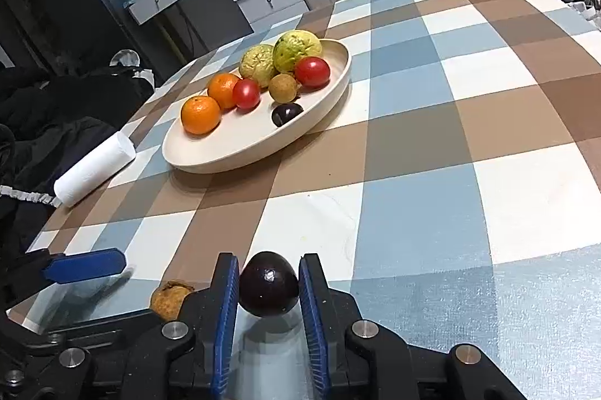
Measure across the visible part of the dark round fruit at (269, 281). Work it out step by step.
Physical size ≈ 2.6 cm
Endpoints: (268, 316), (270, 251)
Size in the image = √((270 - 268)² + (316 - 251)²) = 65 px
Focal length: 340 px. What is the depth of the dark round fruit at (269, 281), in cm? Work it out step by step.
Depth = focal length · physical size / size in the image = 340 · 2.6 / 65 = 13.6 cm
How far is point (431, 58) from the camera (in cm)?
27.4
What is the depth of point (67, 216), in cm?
44.1
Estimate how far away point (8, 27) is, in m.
2.215
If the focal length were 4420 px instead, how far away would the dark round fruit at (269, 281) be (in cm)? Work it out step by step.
Depth = focal length · physical size / size in the image = 4420 · 2.6 / 65 = 176.8 cm
